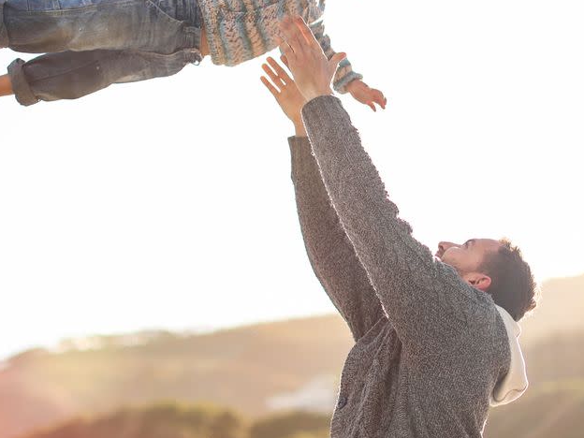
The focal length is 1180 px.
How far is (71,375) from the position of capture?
40.2 feet

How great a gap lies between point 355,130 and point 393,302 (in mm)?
328

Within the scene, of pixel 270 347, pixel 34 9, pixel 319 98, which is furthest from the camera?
pixel 270 347

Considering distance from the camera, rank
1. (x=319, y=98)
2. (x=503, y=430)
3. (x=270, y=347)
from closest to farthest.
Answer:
(x=319, y=98) < (x=503, y=430) < (x=270, y=347)

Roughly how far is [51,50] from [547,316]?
32.8ft

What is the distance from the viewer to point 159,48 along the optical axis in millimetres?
2994

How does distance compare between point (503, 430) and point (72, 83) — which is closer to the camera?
point (72, 83)

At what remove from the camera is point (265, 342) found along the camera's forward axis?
1280cm

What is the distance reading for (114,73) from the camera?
3.01 meters

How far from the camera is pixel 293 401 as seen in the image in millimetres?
12171

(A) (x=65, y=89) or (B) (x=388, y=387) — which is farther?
(A) (x=65, y=89)

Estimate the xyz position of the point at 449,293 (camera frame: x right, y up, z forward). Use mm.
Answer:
(291, -138, 2165)

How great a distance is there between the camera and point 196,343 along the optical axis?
1282 centimetres

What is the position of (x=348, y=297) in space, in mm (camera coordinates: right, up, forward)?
(120, -164, 2489)

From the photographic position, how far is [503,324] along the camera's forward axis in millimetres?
2285

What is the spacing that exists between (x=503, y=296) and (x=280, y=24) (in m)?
0.72

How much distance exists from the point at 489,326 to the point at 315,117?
0.52m

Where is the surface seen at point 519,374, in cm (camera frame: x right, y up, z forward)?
(45, -31, 233)

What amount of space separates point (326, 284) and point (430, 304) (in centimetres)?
42

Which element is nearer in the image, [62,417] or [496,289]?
[496,289]

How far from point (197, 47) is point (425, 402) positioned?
1.25 metres

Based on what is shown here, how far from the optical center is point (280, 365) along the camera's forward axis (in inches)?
498

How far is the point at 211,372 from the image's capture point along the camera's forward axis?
1261cm
